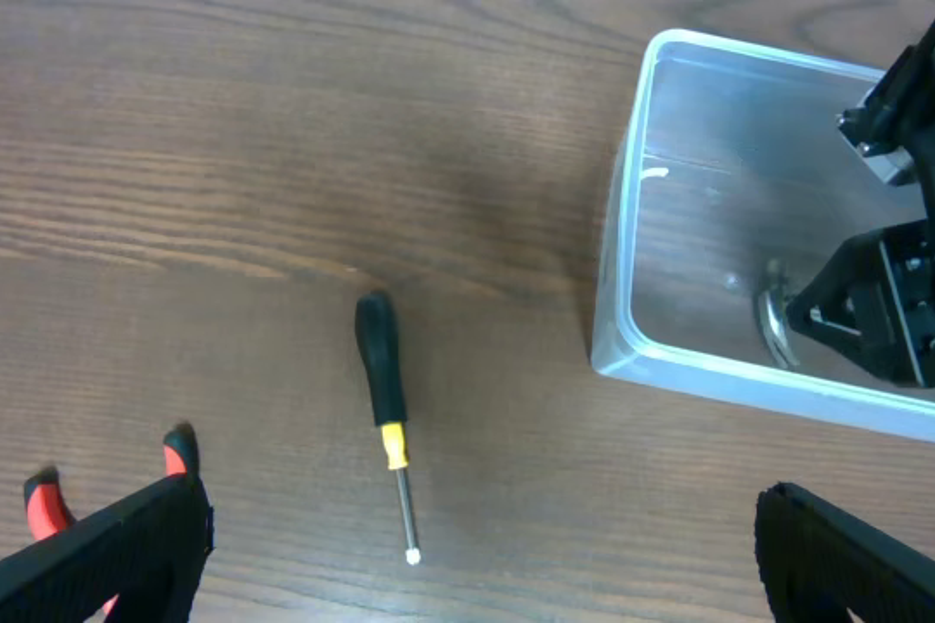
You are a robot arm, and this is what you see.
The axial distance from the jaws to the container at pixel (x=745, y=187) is 12 in.
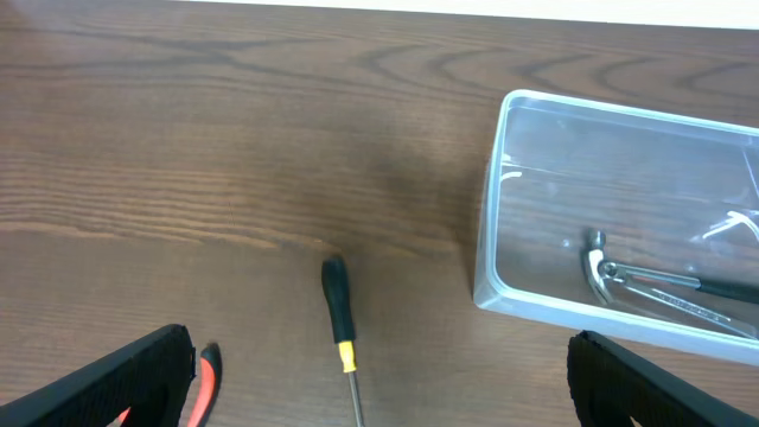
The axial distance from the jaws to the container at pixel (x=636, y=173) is 12 in.
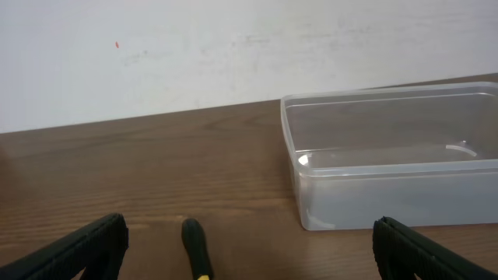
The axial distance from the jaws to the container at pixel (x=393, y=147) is 12 in.
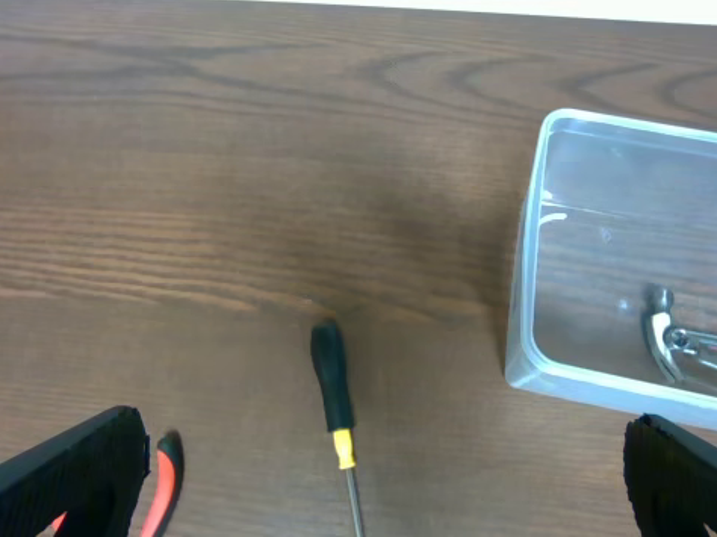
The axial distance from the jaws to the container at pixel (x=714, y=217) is 12 in.
